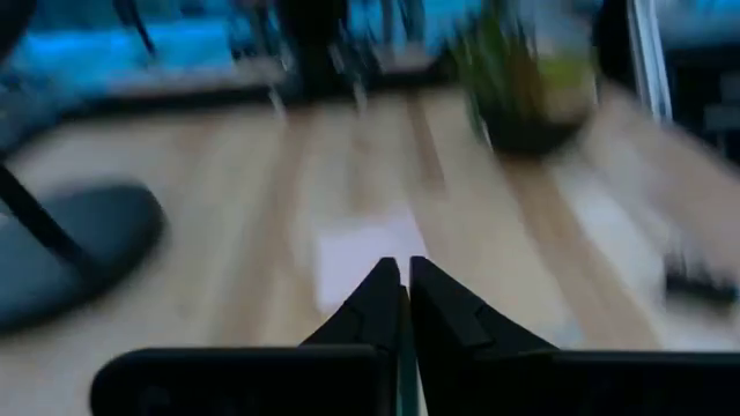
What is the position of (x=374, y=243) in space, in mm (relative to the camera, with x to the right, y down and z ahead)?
(1, 23, 273)

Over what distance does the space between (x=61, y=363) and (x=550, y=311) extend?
11.55 inches

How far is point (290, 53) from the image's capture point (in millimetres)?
469

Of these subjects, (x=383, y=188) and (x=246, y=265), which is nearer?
(x=246, y=265)

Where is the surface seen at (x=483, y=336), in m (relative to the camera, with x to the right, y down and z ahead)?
(0.019, 0.021, 0.062)

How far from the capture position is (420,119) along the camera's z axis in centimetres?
43.7

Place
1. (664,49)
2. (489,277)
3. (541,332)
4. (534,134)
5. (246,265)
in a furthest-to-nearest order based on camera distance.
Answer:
1. (664,49)
2. (534,134)
3. (246,265)
4. (489,277)
5. (541,332)

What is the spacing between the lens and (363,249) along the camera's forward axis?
27.0 cm

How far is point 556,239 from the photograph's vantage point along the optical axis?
26.5cm

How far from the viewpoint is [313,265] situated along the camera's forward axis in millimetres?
268

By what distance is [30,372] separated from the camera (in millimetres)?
220

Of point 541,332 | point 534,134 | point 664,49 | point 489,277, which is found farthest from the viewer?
point 664,49

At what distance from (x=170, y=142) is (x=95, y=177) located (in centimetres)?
8.9

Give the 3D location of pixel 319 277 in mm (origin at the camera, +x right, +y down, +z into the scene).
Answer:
(-36, 45, 256)

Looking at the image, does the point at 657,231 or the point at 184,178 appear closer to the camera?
the point at 657,231

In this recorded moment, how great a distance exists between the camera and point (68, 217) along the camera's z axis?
0.976 ft

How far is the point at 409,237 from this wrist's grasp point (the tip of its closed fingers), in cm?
16.9

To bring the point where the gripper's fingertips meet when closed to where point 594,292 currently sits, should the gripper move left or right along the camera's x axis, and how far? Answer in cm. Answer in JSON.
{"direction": "right", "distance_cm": 12.5}

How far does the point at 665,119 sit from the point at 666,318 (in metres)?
0.272

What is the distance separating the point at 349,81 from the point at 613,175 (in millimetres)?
322

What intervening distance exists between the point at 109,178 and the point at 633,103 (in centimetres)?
58.5

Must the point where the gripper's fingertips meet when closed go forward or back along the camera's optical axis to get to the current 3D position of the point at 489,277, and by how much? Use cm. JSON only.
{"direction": "forward", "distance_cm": 13.4}

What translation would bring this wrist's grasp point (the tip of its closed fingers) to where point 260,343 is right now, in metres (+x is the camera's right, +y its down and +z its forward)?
(-0.076, 0.059, 0.111)

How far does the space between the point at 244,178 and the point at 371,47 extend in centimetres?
26.7

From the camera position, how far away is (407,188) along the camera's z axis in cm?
33.2

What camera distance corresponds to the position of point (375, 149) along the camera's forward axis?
1.287 feet

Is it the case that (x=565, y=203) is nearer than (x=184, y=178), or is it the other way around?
(x=565, y=203)
